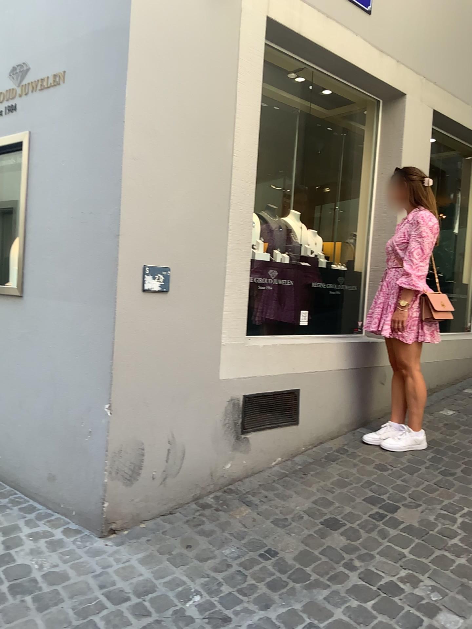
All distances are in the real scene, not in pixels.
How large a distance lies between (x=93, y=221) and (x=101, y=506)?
50.4 inches

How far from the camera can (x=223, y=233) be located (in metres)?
2.68

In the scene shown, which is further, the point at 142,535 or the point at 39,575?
the point at 142,535

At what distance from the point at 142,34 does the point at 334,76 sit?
1.61m

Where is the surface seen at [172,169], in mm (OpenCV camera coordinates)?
(-301, -664, 2438)

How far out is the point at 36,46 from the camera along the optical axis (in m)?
2.65

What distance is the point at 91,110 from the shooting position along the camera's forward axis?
240cm

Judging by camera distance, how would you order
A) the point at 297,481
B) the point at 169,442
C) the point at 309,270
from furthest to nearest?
1. the point at 309,270
2. the point at 297,481
3. the point at 169,442

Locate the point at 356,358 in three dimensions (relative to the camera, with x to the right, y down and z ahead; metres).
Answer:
(0.80, 0.31, 3.51)

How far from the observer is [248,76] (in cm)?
273

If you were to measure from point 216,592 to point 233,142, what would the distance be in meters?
2.04

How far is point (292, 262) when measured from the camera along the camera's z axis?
3.65 meters

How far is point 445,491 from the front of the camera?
2.71 metres

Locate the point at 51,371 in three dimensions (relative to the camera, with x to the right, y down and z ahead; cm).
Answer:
(-90, 28, 256)

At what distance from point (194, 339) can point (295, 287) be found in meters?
1.16

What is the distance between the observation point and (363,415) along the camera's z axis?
3.63 meters

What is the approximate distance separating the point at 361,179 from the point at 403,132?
0.47 metres

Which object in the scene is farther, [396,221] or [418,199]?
[396,221]

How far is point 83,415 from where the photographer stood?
2.40m

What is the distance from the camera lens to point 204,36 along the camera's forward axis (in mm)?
2504

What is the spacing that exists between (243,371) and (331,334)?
88cm

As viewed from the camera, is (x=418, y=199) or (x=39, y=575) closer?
(x=39, y=575)

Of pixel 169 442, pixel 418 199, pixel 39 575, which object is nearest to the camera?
pixel 39 575
